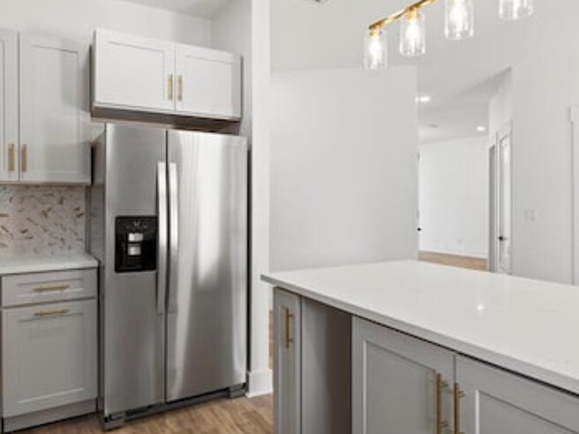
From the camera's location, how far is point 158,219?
2.75 meters

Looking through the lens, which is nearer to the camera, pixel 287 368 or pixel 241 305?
pixel 287 368

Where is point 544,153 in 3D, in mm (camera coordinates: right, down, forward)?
(2571, -645, 4376)

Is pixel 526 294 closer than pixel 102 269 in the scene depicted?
Yes

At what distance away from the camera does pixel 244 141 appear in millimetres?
2984

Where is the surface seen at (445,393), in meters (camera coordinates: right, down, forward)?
(0.42, 0.46, 1.21)

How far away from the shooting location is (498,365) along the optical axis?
1032 millimetres

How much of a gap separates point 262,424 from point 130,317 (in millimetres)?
967

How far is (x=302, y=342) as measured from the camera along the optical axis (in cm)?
191

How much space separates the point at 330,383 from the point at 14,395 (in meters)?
1.78

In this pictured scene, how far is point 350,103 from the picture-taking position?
4205 mm

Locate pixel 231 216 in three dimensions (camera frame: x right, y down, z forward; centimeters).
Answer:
(-36, -1, 299)

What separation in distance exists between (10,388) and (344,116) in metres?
3.12

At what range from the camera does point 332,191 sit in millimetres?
4242

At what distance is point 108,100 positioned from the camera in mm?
2860

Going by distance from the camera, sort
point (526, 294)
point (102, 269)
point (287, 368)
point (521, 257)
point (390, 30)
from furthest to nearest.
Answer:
point (521, 257) > point (390, 30) > point (102, 269) > point (287, 368) > point (526, 294)

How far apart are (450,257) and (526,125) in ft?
18.4

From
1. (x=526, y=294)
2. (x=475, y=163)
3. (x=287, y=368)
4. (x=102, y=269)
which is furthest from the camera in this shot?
(x=475, y=163)

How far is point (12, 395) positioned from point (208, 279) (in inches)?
45.1

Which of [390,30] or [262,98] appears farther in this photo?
[390,30]

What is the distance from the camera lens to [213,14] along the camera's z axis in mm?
3538

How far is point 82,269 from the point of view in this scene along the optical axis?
2.75 metres

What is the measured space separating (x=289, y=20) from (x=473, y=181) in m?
7.00
